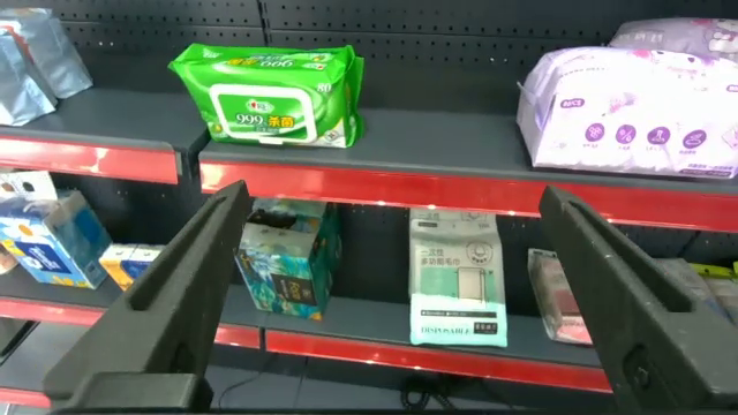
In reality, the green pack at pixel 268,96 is 107 mm wide.
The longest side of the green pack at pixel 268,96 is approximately 185 mm.
